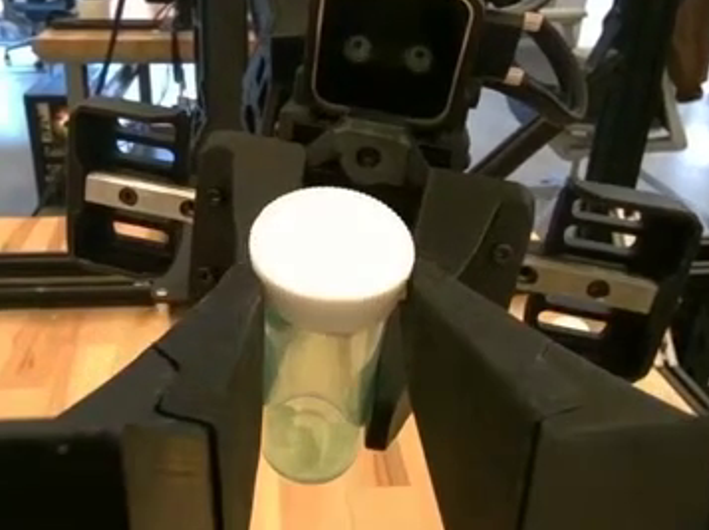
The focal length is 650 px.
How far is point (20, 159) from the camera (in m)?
2.985
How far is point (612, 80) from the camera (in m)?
0.553
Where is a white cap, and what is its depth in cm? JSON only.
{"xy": [330, 239], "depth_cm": 10.1}
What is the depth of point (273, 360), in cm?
10.7
